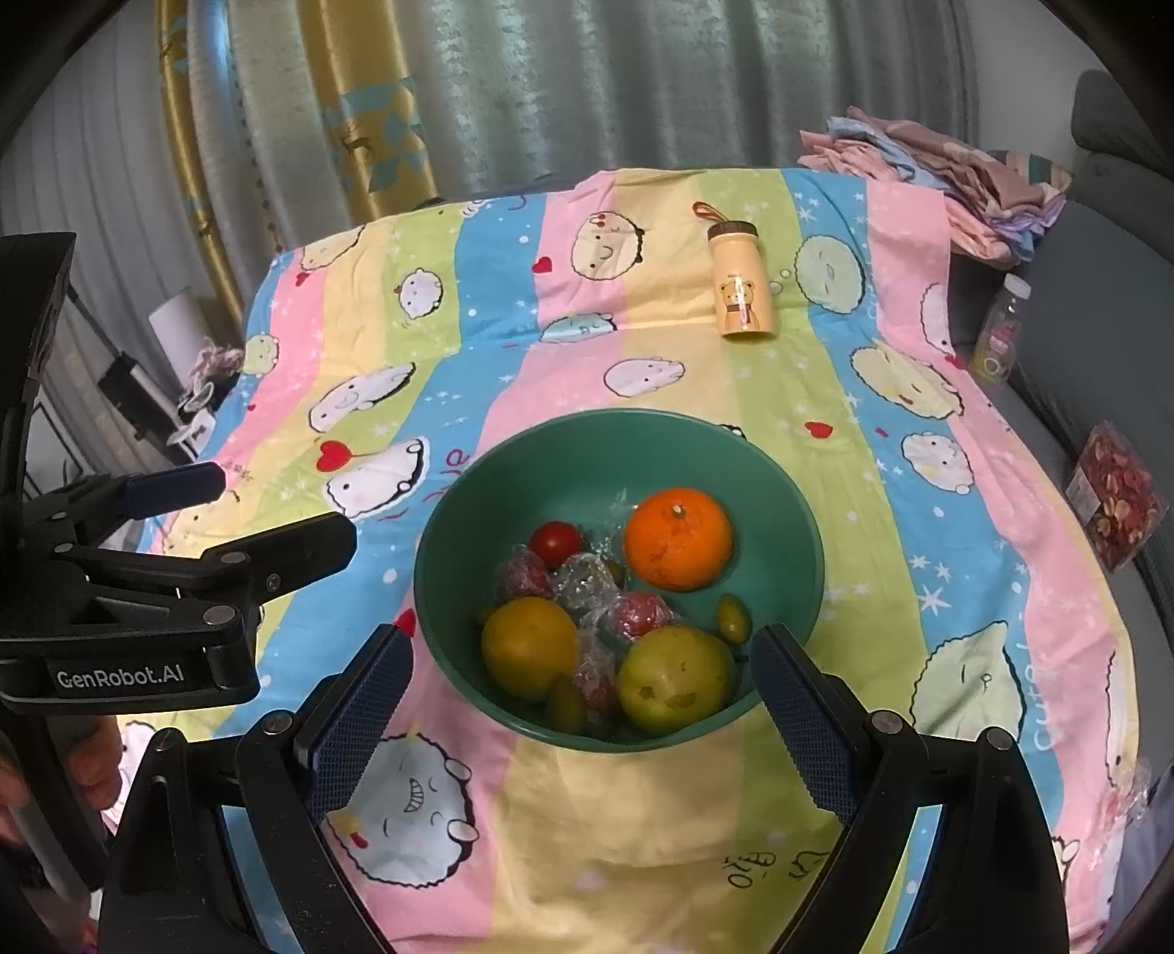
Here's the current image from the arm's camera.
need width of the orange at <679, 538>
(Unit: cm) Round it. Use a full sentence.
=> For the orange at <679, 538>, the width is 6 cm.
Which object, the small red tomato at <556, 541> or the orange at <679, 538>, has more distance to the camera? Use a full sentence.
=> Of the small red tomato at <556, 541> and the orange at <679, 538>, the more distant from the viewpoint is the small red tomato.
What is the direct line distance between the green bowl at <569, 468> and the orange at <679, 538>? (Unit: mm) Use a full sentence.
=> As the crow flies, the green bowl at <569, 468> to the orange at <679, 538> is 93 mm.
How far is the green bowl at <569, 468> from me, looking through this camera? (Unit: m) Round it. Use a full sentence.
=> The camera is separated from the green bowl at <569, 468> by 0.30 m.
